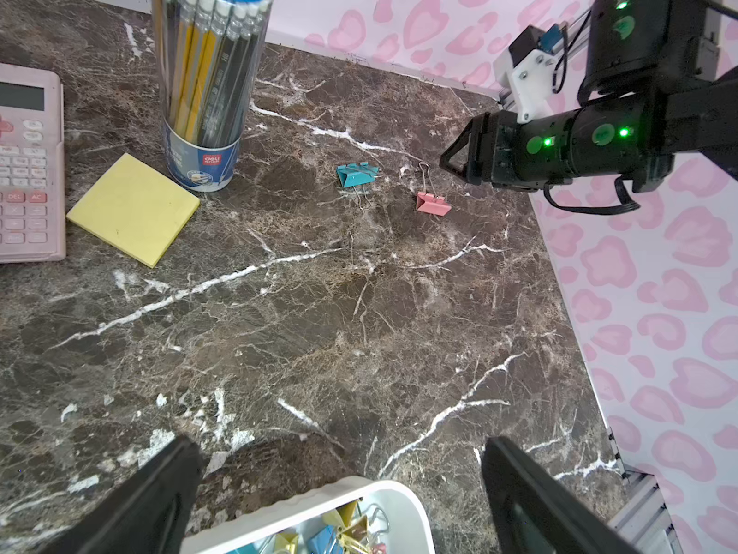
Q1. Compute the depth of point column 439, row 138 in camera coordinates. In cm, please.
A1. 53.3 cm.

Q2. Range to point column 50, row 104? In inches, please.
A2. 9.6 in.

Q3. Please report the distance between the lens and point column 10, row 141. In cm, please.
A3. 22.3 cm.

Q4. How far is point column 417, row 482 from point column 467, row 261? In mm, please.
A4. 288 mm.

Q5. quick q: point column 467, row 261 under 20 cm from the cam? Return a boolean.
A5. False

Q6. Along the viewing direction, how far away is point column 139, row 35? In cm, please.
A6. 31.4 cm.

